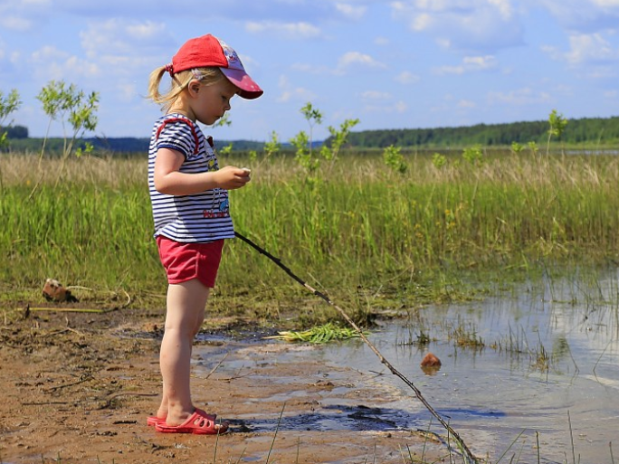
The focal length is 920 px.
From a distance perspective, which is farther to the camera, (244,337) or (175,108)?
(244,337)

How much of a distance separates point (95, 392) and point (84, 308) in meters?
2.71

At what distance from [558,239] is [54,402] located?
7.83 metres

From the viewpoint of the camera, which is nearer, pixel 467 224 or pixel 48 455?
pixel 48 455

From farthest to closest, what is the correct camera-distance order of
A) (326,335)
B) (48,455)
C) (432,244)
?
(432,244)
(326,335)
(48,455)

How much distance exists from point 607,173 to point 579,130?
66058 mm

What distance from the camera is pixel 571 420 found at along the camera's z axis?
4416 mm

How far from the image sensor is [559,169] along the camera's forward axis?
13.5 meters

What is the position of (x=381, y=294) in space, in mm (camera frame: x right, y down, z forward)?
(642, 557, 8188)

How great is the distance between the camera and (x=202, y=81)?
4.25 m

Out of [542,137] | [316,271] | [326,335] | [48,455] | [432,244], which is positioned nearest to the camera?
[48,455]

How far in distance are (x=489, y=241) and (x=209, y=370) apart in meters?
6.00

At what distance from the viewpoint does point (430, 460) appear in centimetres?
370

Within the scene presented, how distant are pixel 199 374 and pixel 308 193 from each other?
4987mm

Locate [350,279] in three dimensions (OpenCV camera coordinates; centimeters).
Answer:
(37, 43, 831)

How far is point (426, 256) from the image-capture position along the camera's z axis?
10.1 m

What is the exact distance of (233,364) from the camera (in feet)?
18.9

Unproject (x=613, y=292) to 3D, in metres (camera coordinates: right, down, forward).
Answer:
(2.66, 0.53, 8.03)

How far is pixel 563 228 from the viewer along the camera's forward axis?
438 inches

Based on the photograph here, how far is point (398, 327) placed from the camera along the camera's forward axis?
6.83 m

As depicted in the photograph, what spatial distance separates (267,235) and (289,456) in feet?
19.0

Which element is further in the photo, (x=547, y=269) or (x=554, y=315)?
(x=547, y=269)

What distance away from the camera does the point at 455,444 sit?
155 inches
